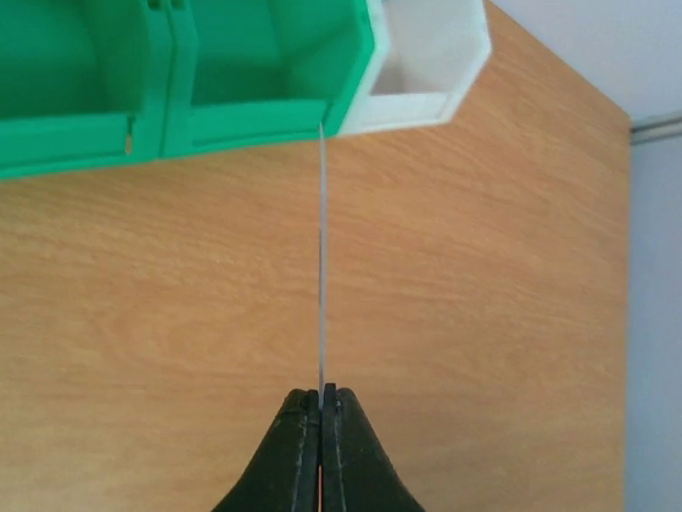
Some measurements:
**Question:** Say how much deeper pixel (345, 365) sits than pixel (124, 304). Roughly is fine.
**Answer:** approximately 10 cm

**Question:** Say how much deeper pixel (677, 144) sits than pixel (406, 132). Roughly is fine.
**Answer:** approximately 30 cm

**Question:** Say how much deeper pixel (426, 355) sits than pixel (4, 391). Roughly is fine.
**Answer:** approximately 19 cm

**Question:** Give me the range from the camera to pixel (76, 10). Roughly is fine.
**Answer:** approximately 24 cm

**Question:** Calculate the distance from pixel (406, 132) to pixel (677, 144). Roughly is fine.
**Answer:** approximately 52 cm

**Question:** what's the real distance pixel (76, 10) to pixel (124, 304)
Roughly is fine.
**Answer:** approximately 16 cm

**Question:** how far between pixel (4, 391) and pixel (426, 355)
Roughly is fine.
**Answer:** approximately 30 cm

